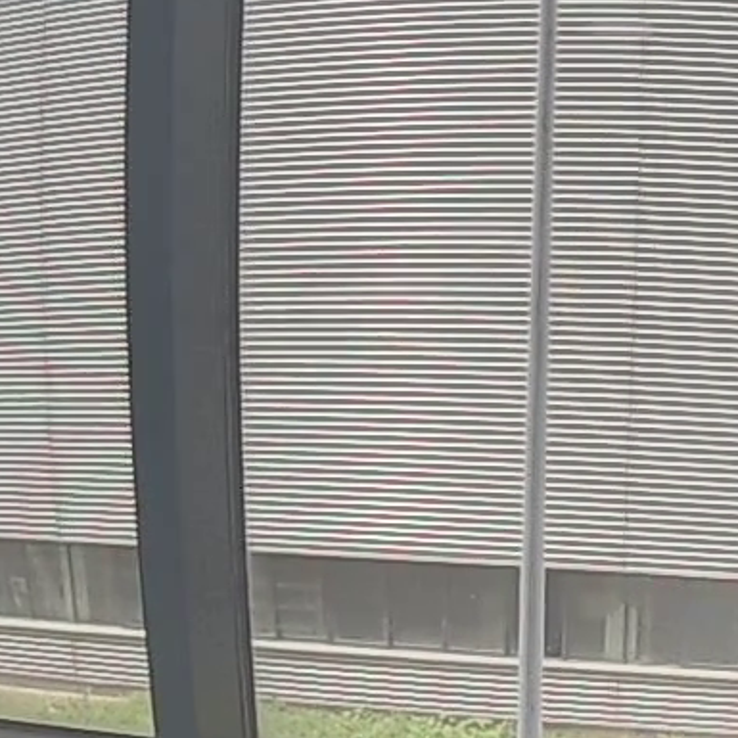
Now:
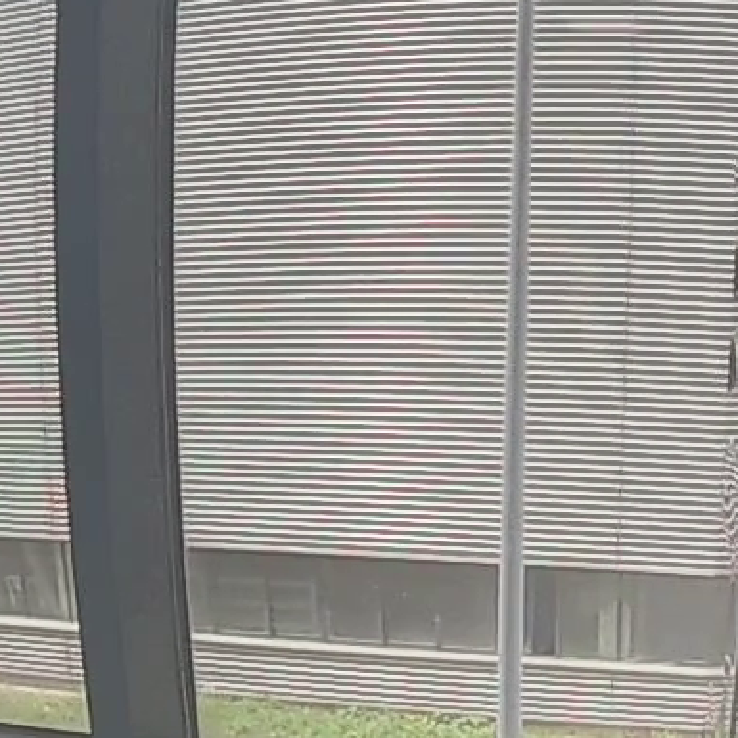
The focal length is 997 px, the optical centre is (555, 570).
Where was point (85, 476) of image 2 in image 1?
[157, 480]
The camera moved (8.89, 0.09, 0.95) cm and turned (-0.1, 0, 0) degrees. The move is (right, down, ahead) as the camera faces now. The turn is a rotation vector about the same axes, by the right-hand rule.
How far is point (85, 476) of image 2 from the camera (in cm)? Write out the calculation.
Same point in image 1: (157, 480)
Lens distortion: too large to triangulate
Depth by eye ~ 114.5 cm
